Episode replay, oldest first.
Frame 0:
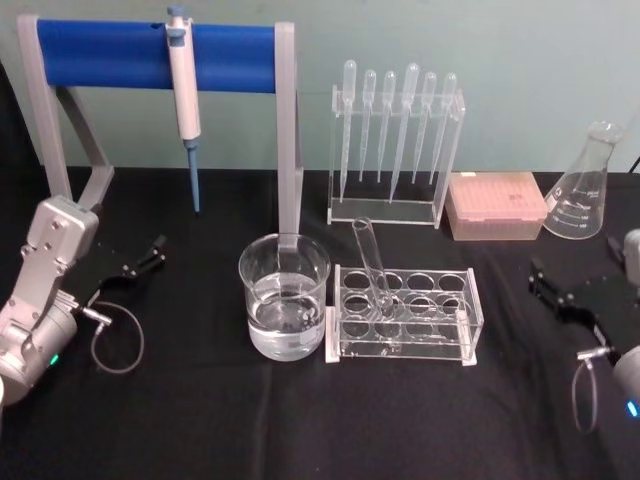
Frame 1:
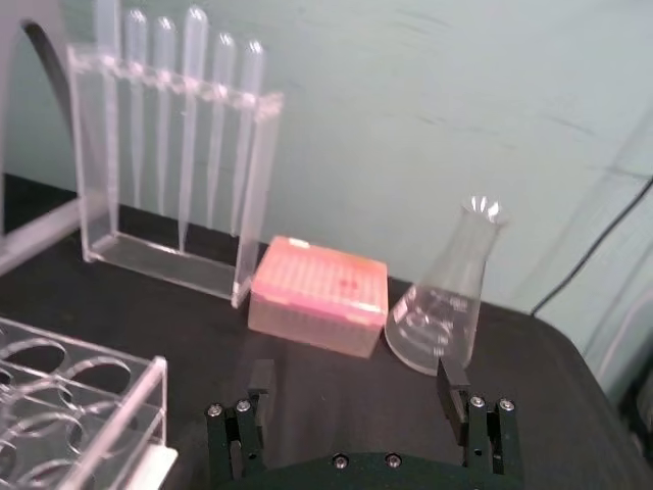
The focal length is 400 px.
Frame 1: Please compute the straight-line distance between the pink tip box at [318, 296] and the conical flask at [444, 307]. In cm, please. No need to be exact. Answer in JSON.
{"value_cm": 10}

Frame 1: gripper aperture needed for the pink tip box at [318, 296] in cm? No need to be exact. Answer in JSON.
{"value_cm": 11}

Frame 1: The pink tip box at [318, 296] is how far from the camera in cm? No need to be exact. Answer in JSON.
{"value_cm": 33}

